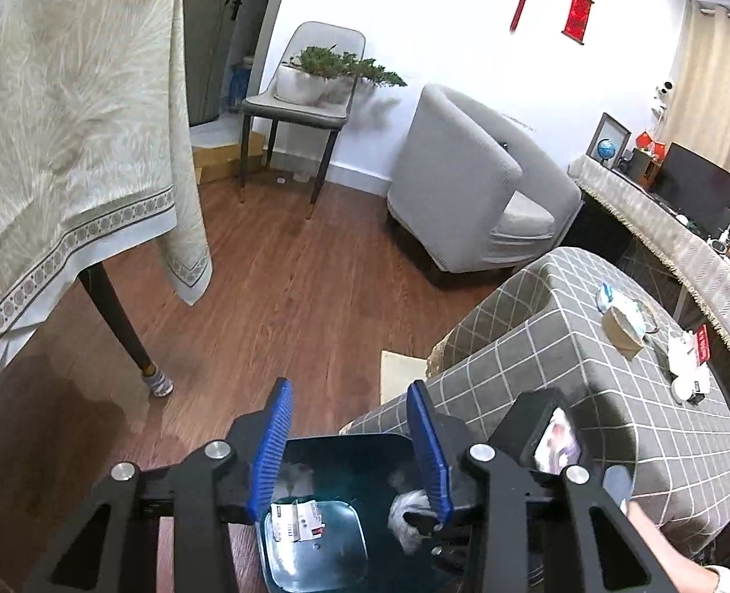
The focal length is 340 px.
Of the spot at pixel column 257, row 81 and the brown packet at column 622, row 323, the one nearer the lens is the brown packet at column 622, row 323.
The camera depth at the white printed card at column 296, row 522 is 19.2 inches.
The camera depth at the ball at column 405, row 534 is 9.9 inches.
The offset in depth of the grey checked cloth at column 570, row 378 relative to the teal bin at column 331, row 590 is -6.4 inches.
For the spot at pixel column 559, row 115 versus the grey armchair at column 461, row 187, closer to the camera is the grey armchair at column 461, row 187.
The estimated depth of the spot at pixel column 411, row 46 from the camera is 49.0 inches.
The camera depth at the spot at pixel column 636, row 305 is 12.7 inches.
